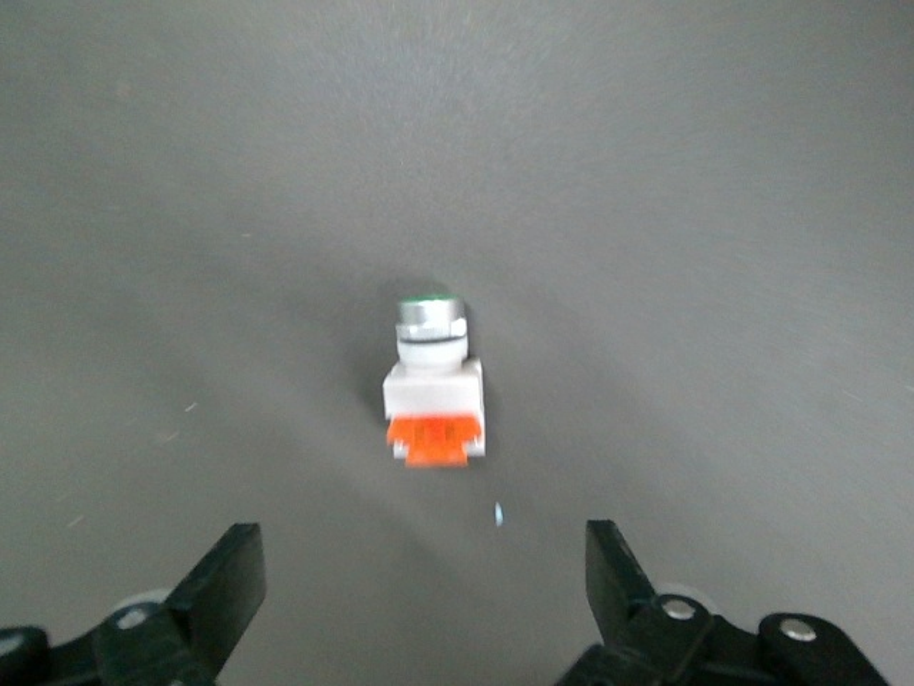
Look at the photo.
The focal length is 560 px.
Right now, the orange-capped white switch is 66 mm from the gripper tips.
